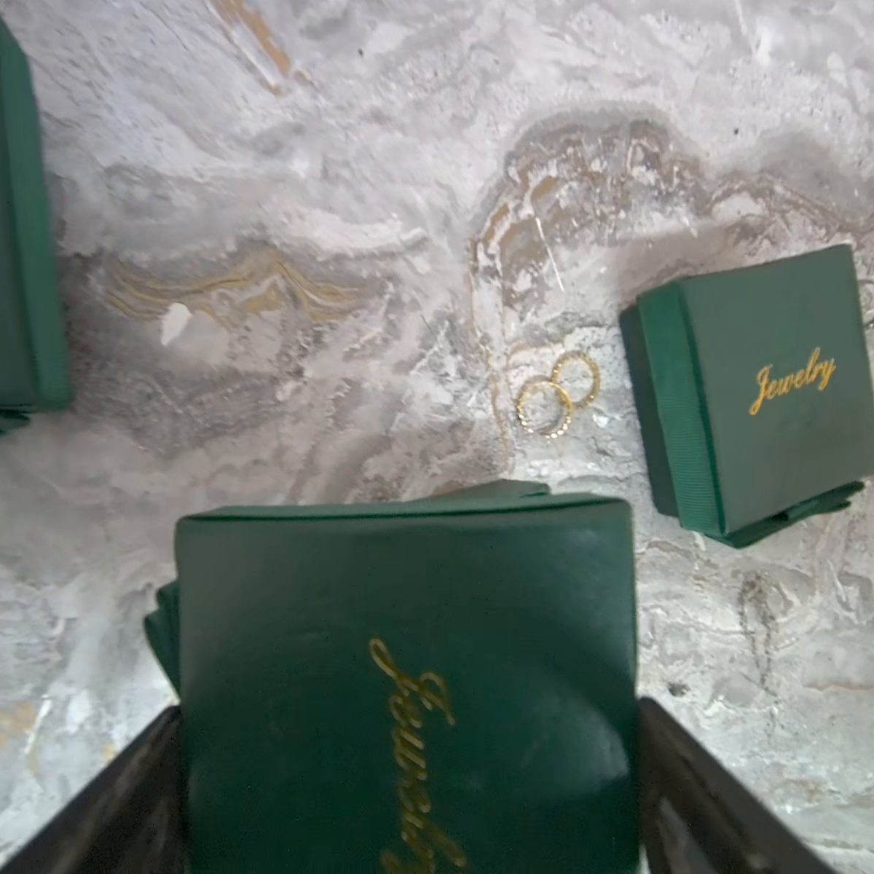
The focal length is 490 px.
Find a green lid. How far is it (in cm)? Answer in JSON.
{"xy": [408, 606], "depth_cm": 8.0}
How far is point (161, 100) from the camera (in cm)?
14.7
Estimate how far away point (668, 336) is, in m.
0.170
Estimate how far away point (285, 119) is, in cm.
15.7
